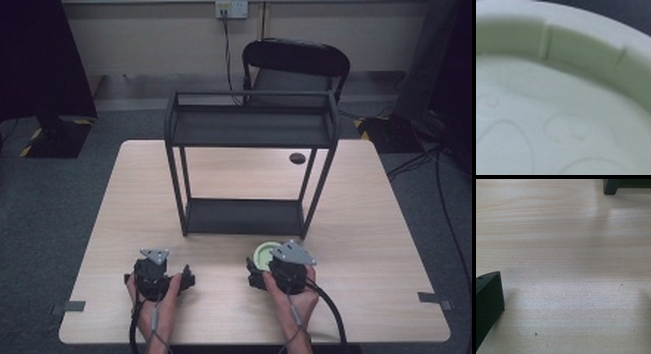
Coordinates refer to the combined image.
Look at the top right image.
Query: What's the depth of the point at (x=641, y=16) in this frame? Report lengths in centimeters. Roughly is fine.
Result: The point at (x=641, y=16) is at a depth of 19 centimeters.
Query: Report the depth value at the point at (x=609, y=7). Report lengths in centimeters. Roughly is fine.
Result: The distance between the lens and the point at (x=609, y=7) is 19 centimeters.
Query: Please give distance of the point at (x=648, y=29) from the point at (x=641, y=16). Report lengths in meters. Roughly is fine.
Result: Going straight from the point at (x=648, y=29) to the point at (x=641, y=16) covers 0.01 meters.
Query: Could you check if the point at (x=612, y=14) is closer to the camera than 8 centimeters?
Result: no
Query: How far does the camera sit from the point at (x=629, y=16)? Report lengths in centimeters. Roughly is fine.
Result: From the viewpoint of this photo, the point at (x=629, y=16) is 19 centimeters away.
